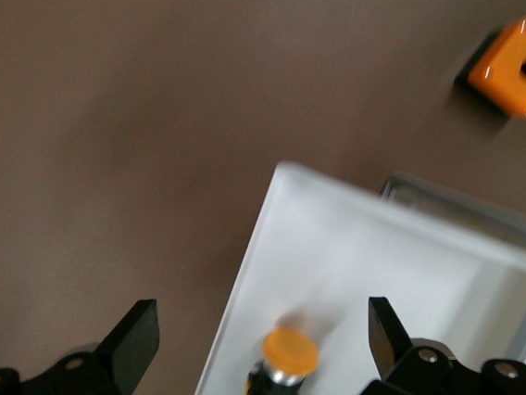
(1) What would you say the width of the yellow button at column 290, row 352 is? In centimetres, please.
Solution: 3.7cm
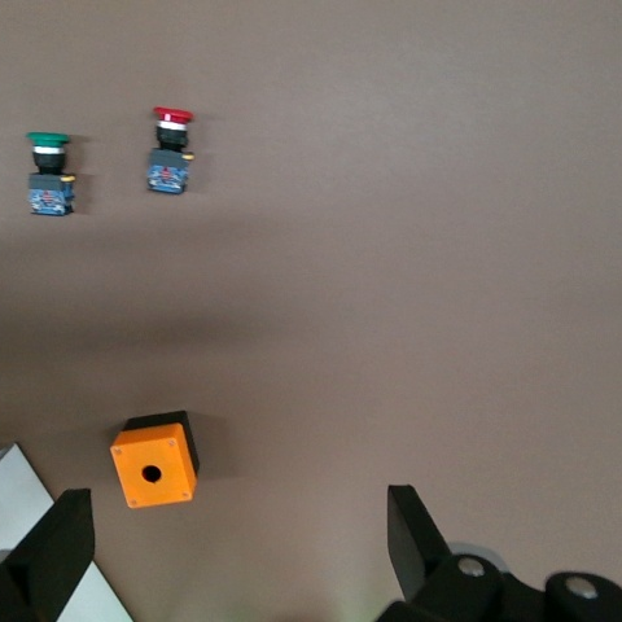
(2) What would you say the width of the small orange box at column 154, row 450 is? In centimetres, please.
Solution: 8.7cm
